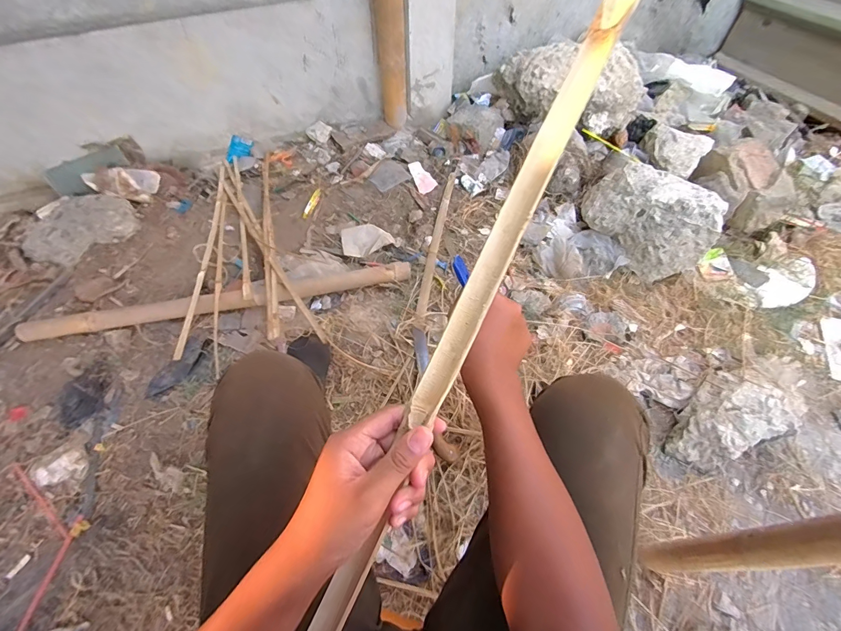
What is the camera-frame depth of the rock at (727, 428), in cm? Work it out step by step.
Opposite edges: (758, 373), (704, 472)
Real size parallel to the image plane ≈ 24.3 cm
Size in the image = √((758 − 704)² + (472 − 373)²) = 113 px
Focal length ≈ 380 px
Distance from the camera = focal length × real size ÷ size in the image = 380 × 24.3 ÷ 113 = 81.7 cm
